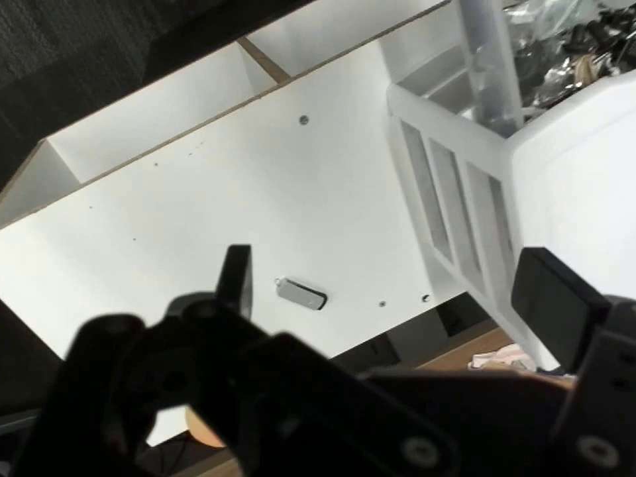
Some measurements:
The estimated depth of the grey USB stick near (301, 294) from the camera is 49cm.
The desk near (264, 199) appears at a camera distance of 43cm.
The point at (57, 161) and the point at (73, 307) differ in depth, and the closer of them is the point at (73, 307).
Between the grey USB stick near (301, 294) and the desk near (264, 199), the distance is 11cm.
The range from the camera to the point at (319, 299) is 49cm.
